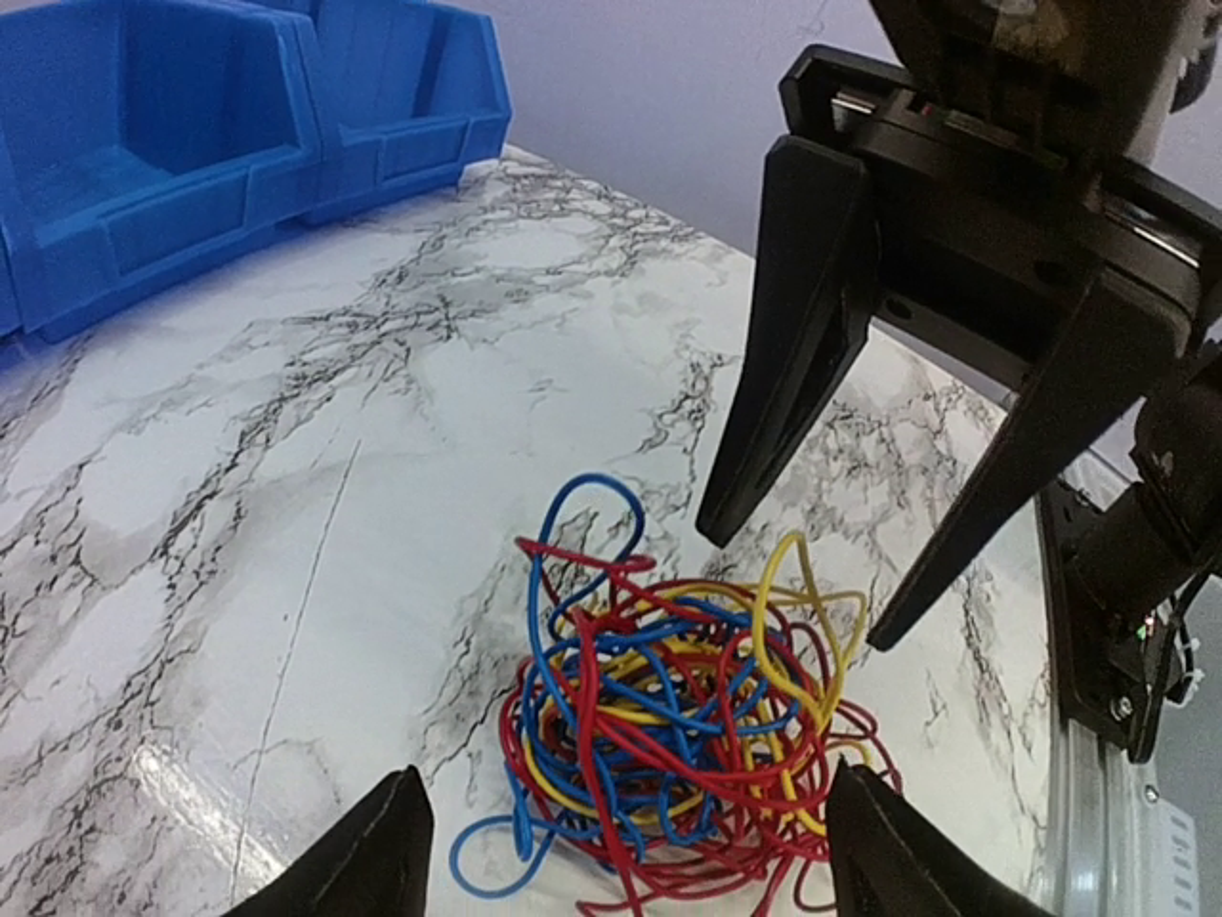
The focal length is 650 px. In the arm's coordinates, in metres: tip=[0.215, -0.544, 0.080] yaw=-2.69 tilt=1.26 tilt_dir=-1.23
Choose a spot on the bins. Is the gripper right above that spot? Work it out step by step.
Bins: pixel (193, 134)
Spot straight below the gripper: (542, 875)
Gap right in the picture ≈ -0.243 m
Gap up in the picture ≈ 0.292 m
Picture right, in the arm's axes = (cos(yaw), sin(yaw)) = (cos(-2.69), sin(-2.69)) = (-0.900, -0.436)
Picture up, in the arm's axes = (-sin(yaw), cos(yaw)) = (0.436, -0.900)
Move = gap right × picture right + gap up × picture up = -0.243 × (-0.900, -0.436) + 0.292 × (0.436, -0.900) = (0.346, -0.157) m
Target = tip + move = (0.215, -0.544) + (0.346, -0.157) = (0.561, -0.701) m
Length of the move = √(0.346² + (-0.157)²) = 0.380 m
Lined up (within 0.02 m)? 0.380 ≥ 0.02, so no
